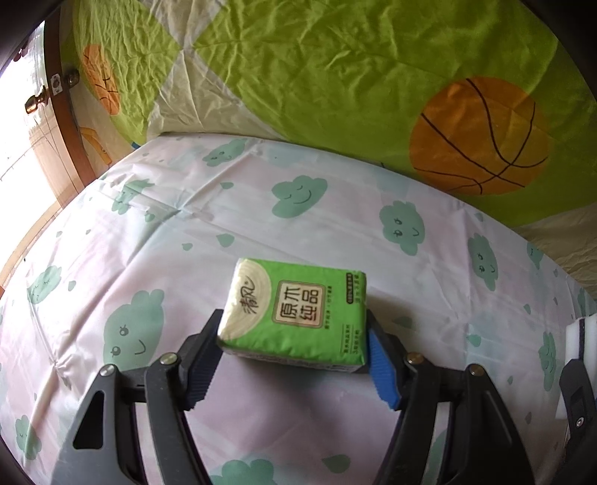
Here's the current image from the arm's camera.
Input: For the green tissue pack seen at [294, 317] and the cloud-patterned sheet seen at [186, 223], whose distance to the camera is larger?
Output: cloud-patterned sheet
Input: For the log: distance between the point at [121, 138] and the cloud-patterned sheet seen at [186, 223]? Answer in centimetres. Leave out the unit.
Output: 40.8
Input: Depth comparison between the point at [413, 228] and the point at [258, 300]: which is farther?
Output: point at [413, 228]
